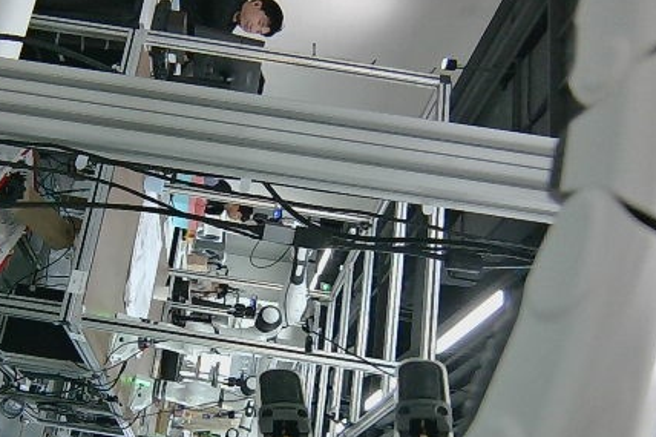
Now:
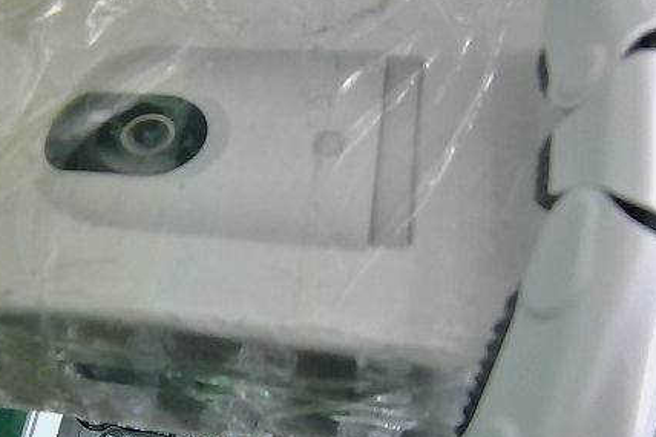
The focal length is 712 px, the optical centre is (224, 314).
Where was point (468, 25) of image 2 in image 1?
out of view
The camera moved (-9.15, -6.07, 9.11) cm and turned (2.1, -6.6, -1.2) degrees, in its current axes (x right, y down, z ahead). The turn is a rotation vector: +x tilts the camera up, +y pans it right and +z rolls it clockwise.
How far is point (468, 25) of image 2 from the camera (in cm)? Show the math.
Match in image 1: out of view, so can't triangulate
Depth by eye ≈ 13.7 cm
